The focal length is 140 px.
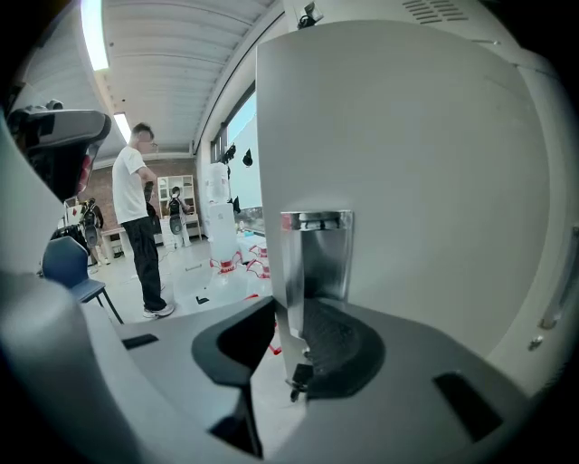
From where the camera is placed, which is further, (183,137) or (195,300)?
(183,137)

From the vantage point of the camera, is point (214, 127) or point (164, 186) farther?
point (164, 186)

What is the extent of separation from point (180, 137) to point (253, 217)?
3.285m

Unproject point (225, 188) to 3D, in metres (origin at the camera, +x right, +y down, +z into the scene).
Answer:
(-0.718, -0.457, 1.439)

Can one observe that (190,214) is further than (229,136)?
Yes

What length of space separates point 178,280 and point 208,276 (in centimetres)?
28.0

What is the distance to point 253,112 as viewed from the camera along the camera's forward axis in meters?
1.458

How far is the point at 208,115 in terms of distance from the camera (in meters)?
1.945

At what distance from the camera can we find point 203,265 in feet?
4.156

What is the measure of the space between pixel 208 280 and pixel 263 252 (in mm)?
637

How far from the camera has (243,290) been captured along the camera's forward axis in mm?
628

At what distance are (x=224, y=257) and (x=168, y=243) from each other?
8.233 feet

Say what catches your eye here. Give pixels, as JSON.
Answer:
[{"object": "metal handle plate", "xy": [317, 254]}, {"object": "locker door", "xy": [416, 181]}]

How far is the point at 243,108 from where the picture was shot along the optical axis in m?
1.648

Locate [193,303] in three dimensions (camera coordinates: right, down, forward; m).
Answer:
(-0.638, 0.492, 0.735)

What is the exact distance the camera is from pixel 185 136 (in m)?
2.630

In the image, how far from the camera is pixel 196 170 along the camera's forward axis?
3.320 meters

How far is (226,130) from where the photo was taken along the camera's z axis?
221.3 cm
